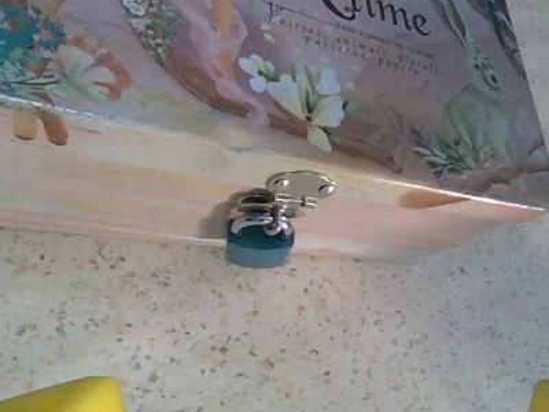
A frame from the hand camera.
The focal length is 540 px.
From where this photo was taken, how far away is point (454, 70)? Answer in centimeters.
Around 21.1 cm.
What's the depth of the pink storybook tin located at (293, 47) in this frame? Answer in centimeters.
Around 17.2 cm.
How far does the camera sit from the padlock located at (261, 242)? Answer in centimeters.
Around 19.3 cm.
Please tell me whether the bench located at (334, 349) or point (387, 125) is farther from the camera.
The bench located at (334, 349).
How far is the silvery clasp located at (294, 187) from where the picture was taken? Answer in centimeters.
Around 16.8 cm.
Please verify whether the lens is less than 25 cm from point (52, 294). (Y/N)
Y.
